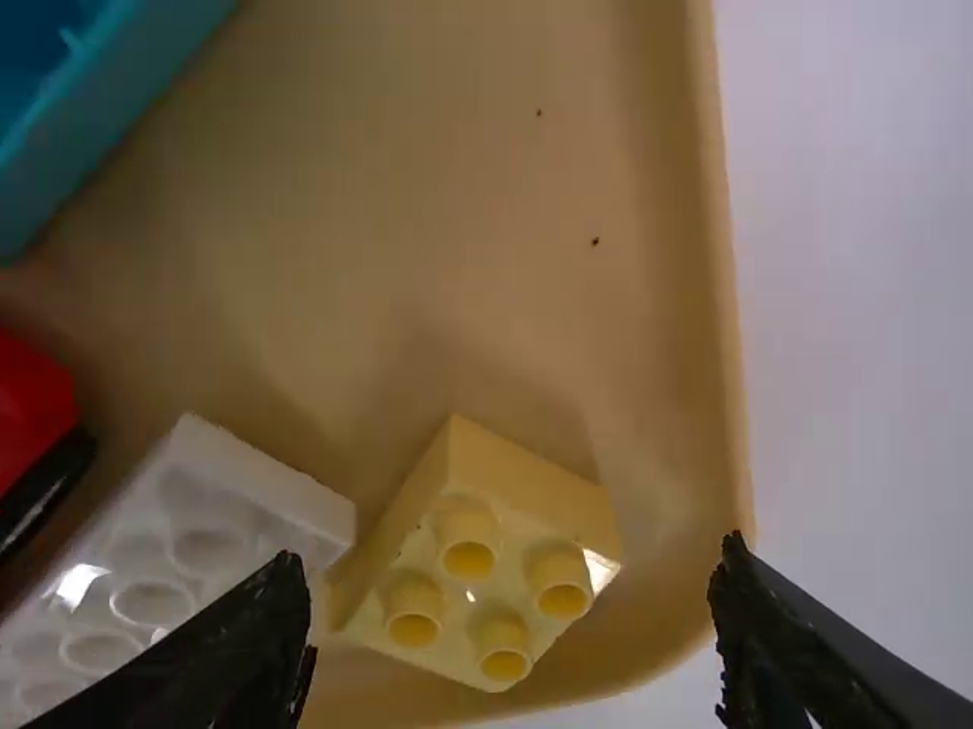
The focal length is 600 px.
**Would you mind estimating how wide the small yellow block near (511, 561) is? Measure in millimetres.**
36mm

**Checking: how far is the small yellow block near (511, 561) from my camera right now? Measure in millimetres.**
93mm

